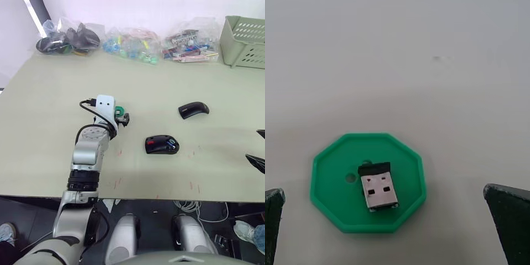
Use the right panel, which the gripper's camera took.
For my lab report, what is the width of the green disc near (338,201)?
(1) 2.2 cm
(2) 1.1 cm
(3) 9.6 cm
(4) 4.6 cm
4
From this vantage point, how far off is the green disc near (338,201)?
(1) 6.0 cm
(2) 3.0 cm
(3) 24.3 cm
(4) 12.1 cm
4
